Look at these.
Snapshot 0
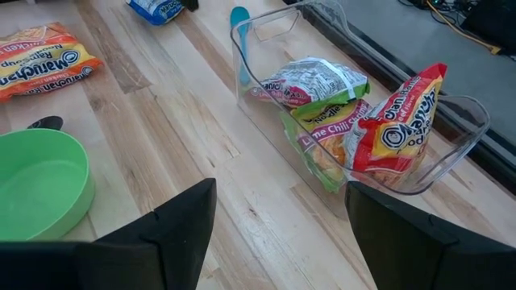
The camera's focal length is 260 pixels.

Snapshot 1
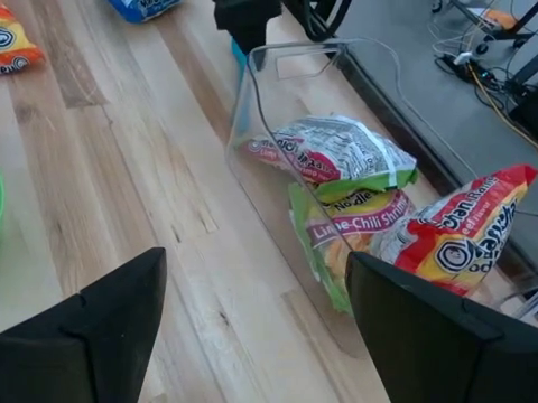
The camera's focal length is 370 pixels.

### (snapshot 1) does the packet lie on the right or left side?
right

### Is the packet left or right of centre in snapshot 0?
left

